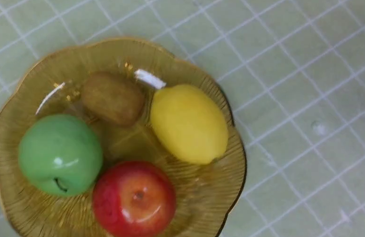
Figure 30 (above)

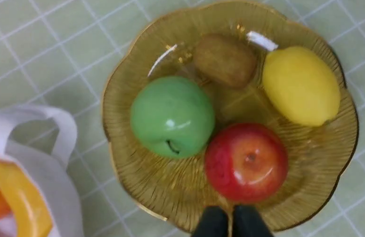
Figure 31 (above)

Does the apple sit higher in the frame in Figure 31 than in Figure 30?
yes

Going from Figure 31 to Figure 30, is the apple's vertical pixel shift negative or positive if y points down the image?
positive

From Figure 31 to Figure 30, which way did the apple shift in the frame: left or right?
left

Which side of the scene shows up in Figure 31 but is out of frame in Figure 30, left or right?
left

